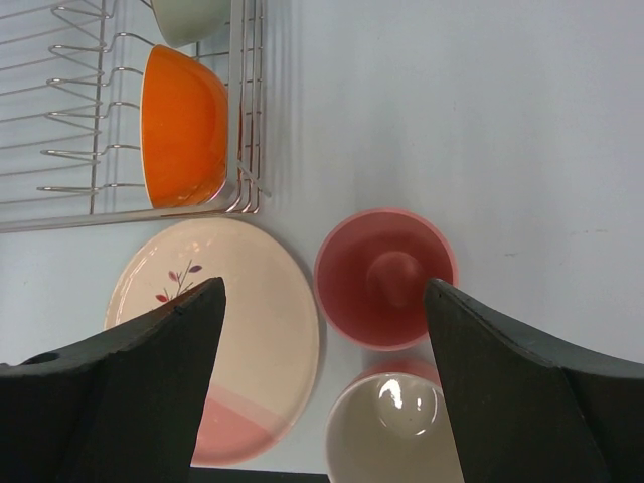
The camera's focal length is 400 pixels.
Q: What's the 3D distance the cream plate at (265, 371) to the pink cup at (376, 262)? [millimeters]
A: Looks like 131 mm.
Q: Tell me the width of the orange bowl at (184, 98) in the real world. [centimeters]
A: Something like 5.1 cm.
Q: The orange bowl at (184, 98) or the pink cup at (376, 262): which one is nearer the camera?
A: The closer one is the orange bowl.
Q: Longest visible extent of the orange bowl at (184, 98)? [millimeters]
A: I'd put the orange bowl at (184, 98) at 94 mm.
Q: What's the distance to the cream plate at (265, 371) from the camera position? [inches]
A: 13.0 in.
